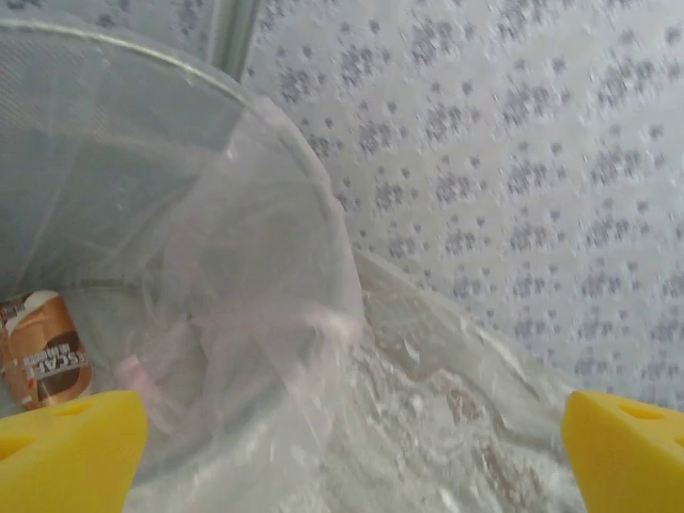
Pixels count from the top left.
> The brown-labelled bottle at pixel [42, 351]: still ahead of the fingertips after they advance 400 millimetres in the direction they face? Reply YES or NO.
NO
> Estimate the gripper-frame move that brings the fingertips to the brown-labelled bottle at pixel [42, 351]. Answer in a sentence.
It's 255 millimetres to the left, 145 millimetres down and 203 millimetres forward.
